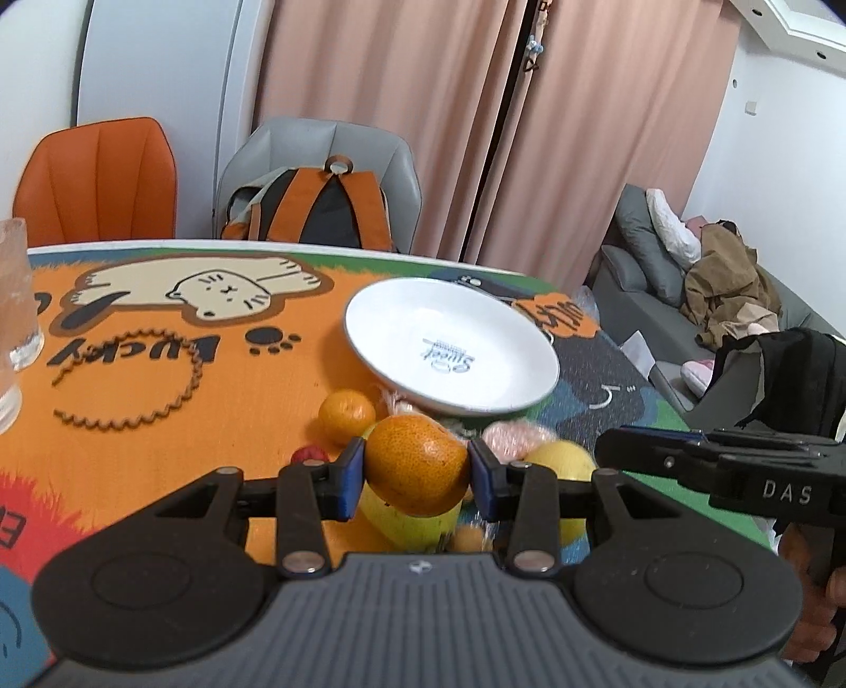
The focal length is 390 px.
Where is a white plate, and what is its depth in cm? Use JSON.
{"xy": [459, 352], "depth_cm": 39.9}
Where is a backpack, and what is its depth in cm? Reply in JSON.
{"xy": [324, 206], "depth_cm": 75.5}
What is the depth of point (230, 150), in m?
0.901
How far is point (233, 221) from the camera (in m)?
0.719
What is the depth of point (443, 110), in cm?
138.9
